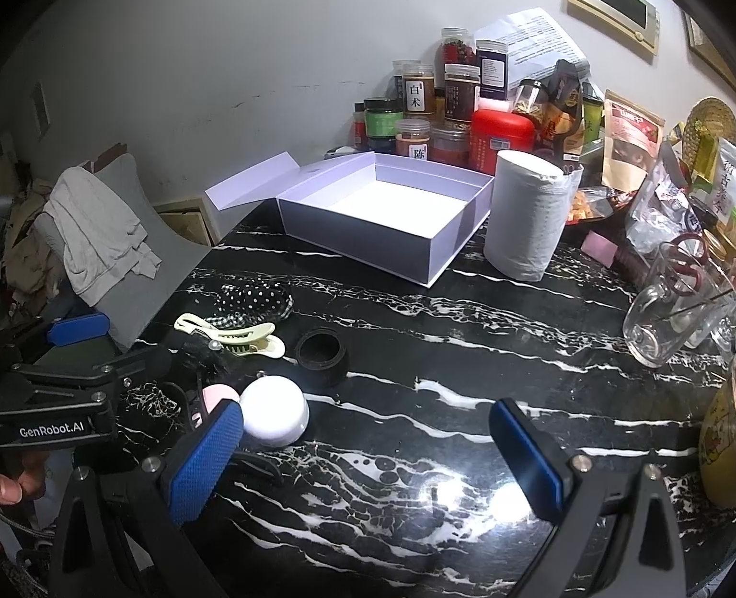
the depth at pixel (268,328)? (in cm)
23
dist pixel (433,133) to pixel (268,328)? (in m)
0.42
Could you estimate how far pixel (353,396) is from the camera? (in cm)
22
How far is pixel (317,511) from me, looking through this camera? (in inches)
6
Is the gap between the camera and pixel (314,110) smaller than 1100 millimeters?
Yep
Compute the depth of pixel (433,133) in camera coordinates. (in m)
0.44
